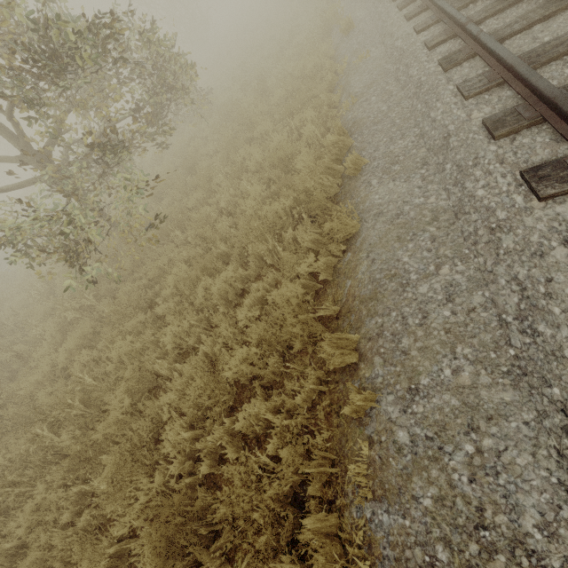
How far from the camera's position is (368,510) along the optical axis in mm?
2061

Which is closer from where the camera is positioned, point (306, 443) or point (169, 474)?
point (306, 443)

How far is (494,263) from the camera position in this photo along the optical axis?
2.37 meters

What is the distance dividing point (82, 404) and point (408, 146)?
20.3 feet

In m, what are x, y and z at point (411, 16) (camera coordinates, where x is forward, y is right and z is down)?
(6.04, 2.71, -5.69)

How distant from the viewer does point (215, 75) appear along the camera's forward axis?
650 inches

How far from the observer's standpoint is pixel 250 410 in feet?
9.93

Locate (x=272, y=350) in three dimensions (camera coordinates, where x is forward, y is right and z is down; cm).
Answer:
(359, -15, 84)

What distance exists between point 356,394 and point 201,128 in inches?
481

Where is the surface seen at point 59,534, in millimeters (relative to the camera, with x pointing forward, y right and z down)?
(3305, -2608, 2917)

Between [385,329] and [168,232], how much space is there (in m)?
6.00

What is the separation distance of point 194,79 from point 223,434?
8562mm

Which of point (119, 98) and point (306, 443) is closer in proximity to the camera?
point (306, 443)

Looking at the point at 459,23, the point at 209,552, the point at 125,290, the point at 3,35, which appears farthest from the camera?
the point at 125,290

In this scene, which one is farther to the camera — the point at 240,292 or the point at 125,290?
the point at 125,290

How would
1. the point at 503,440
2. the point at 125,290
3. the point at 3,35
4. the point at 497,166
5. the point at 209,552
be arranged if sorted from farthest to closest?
the point at 125,290 > the point at 3,35 > the point at 497,166 > the point at 209,552 > the point at 503,440

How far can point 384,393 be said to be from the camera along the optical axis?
2340mm

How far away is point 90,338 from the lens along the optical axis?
20.0ft

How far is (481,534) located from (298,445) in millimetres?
1517

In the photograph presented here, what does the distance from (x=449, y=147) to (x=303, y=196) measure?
6.70ft

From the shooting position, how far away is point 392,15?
6844mm

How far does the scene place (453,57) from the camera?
4.25 meters

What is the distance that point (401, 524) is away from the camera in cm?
185
